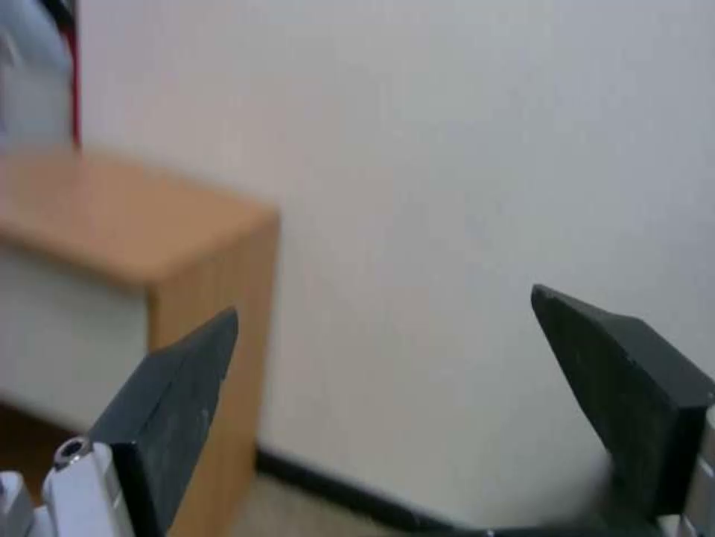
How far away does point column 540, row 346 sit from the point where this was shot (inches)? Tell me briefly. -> Around 25.9 inches.
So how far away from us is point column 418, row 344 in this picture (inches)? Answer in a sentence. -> Point column 418, row 344 sits about 27.5 inches away.
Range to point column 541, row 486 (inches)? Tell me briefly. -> Roughly 28.5 inches.
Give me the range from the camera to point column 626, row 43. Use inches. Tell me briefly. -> Looks like 21.0 inches.
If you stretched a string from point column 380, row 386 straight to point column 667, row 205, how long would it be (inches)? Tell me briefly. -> Just about 21.2 inches.
